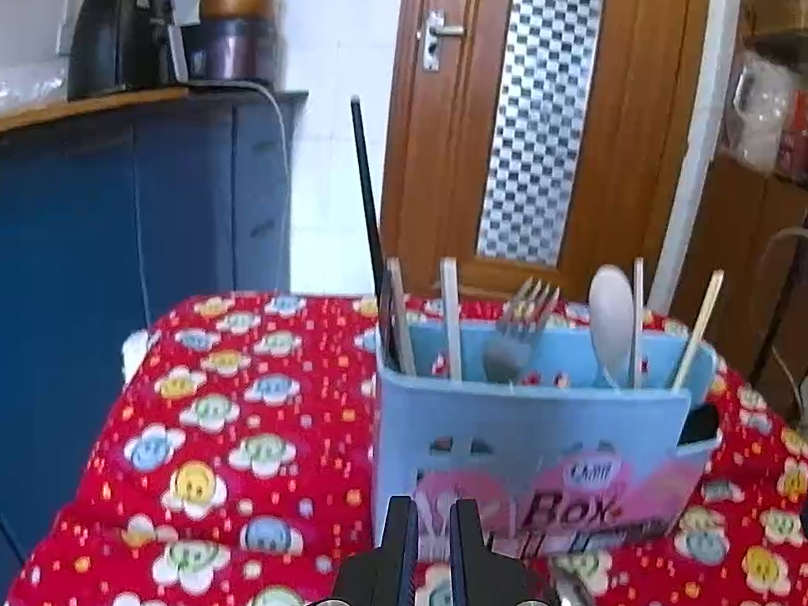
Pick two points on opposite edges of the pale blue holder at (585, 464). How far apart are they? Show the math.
Actual size ≈ 12.1 cm
Edges: (547, 329), (547, 552)
Size in pixels = 552 - 329 = 223 px
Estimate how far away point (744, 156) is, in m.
1.021
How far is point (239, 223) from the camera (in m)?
1.174
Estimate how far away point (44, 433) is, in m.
0.603
